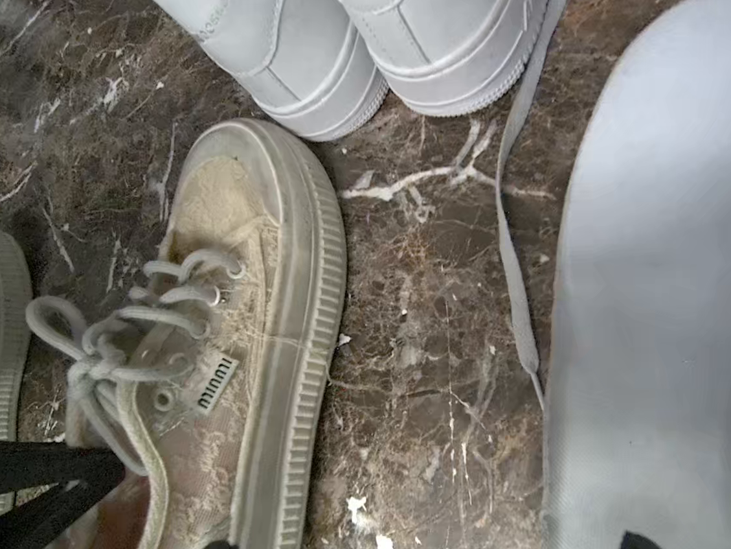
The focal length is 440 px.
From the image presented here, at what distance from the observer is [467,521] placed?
185 mm

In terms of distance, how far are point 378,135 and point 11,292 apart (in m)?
0.340

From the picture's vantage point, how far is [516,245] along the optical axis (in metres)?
0.198

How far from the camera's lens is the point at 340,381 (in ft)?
0.771

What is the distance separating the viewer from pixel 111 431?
0.197m

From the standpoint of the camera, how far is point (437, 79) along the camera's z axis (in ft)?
0.642

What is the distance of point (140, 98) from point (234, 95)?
0.353 ft

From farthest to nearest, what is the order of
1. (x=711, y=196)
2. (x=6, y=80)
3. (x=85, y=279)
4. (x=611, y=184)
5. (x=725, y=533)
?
(x=6, y=80) > (x=85, y=279) > (x=611, y=184) > (x=711, y=196) > (x=725, y=533)

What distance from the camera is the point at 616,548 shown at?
138mm

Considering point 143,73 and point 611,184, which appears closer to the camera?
point 611,184

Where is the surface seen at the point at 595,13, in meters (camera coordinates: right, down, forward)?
(0.108, -0.112, 0.199)

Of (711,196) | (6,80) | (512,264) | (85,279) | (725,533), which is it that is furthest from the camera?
(6,80)

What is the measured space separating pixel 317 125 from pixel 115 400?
156 mm

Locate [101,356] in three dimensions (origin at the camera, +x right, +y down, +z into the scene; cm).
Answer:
(-10.9, 3.3, 19.8)

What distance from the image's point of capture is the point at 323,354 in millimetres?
226

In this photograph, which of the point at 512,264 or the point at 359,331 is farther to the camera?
the point at 359,331

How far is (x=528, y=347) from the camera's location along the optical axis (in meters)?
0.183

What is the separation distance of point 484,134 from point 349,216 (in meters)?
0.084

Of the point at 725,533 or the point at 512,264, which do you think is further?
the point at 512,264

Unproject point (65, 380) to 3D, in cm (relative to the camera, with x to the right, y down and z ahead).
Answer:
(-23.2, 7.9, 37.0)

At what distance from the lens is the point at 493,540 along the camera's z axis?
6.99 inches

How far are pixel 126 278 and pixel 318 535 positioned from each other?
0.764ft

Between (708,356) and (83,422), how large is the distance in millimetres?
254
